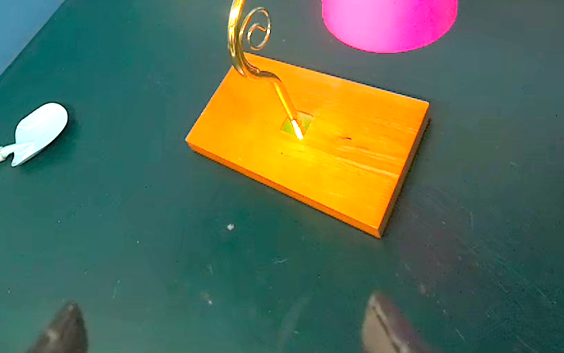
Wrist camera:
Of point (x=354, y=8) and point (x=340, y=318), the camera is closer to point (x=354, y=8).
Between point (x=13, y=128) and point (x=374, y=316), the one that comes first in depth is point (x=374, y=316).
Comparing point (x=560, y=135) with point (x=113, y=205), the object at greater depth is point (x=113, y=205).
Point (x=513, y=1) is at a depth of 49 cm.
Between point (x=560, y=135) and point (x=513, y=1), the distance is 15 cm.
